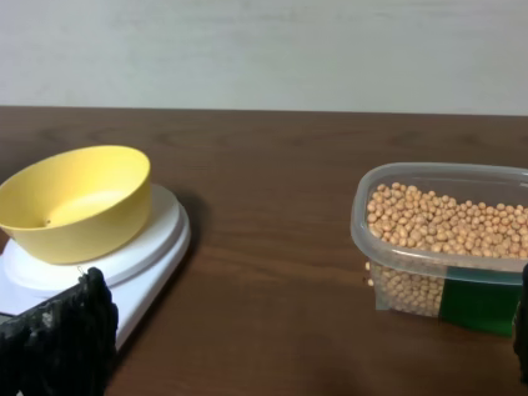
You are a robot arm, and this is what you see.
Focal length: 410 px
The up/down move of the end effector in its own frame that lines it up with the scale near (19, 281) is 14 centimeters down.
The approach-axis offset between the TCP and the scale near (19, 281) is 17 centimeters.
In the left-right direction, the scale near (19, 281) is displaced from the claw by 22 centimeters to the left.
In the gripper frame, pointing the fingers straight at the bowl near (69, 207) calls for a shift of 21 centimeters to the left and 11 centimeters down.
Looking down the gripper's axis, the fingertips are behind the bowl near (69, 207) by 24 centimeters.
